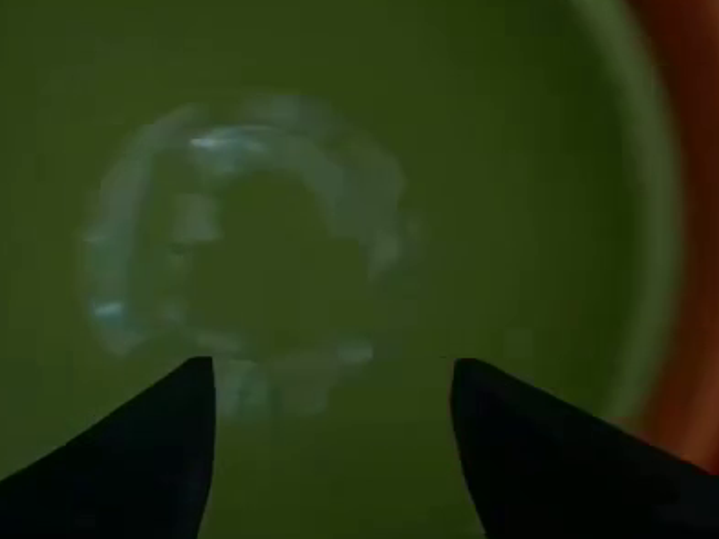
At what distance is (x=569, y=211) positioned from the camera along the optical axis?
146 mm

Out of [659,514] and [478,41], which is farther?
[478,41]

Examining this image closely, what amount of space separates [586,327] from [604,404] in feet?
0.058

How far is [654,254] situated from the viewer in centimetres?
13.6

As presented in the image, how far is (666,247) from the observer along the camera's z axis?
0.136 m

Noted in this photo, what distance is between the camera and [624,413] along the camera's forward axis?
139 millimetres

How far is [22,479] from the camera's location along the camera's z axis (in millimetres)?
59

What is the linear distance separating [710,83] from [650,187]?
2.2 cm

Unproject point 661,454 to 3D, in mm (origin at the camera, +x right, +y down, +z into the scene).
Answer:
(35, 22, 75)

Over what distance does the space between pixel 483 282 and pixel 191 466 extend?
0.098 metres

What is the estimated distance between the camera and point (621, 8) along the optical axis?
0.423 ft

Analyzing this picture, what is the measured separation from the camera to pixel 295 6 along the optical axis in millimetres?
145

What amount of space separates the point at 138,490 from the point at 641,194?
0.386 feet

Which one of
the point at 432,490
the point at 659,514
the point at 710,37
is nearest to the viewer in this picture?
the point at 659,514

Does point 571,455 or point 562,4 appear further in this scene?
point 562,4

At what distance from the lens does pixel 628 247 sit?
13.9 cm

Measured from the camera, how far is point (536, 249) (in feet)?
0.501

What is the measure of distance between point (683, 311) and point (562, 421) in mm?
67

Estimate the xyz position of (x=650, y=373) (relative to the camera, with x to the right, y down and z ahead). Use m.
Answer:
(0.061, 0.022, 0.137)

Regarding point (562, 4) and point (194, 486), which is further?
point (562, 4)

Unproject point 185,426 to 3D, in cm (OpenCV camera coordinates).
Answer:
(-2.4, 2.2, 8.0)

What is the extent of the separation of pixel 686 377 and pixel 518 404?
0.209 feet

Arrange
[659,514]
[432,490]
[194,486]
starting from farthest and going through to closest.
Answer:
[432,490]
[194,486]
[659,514]
